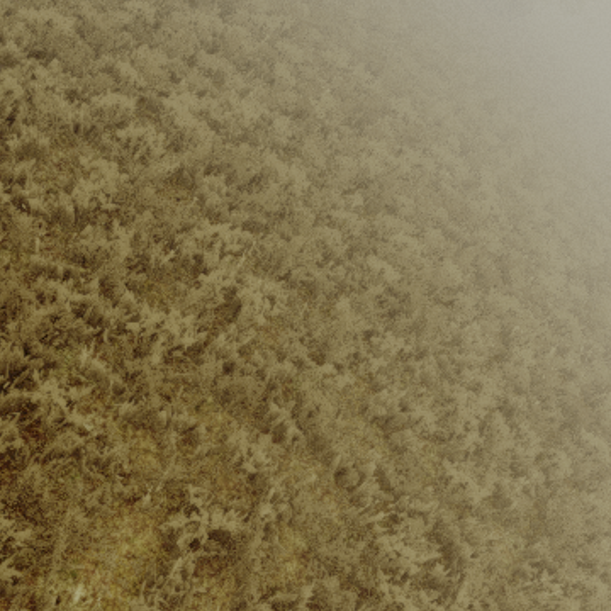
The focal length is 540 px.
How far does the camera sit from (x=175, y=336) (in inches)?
216

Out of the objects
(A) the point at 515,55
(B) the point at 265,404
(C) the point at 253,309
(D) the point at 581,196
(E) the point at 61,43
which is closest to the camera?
(B) the point at 265,404

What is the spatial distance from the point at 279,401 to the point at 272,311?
3.31 ft

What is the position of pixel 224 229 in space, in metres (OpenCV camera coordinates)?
(-0.96, -0.96, 6.65)

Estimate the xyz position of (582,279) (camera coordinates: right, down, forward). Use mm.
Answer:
(6777, -676, 12706)

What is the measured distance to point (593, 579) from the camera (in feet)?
21.8

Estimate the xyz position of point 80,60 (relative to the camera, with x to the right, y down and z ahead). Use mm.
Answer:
(-3187, -3534, 7641)

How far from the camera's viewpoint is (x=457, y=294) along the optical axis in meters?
8.64

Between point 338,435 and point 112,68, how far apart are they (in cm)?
647

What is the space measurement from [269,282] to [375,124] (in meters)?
6.73

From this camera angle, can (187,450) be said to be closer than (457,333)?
Yes

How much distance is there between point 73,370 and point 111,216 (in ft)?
7.03

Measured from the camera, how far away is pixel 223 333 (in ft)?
20.5

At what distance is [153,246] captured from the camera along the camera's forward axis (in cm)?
619

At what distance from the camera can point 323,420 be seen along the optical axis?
608 cm

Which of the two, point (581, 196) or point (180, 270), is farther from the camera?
point (581, 196)

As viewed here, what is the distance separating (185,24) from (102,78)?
9.60ft

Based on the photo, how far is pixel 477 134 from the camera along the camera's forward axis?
15.6m

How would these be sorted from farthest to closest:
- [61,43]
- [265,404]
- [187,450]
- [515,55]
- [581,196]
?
[515,55] > [581,196] > [61,43] > [265,404] > [187,450]

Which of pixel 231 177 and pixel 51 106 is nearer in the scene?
pixel 51 106

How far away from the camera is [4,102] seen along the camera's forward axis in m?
6.46

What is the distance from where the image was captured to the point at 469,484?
20.3 ft
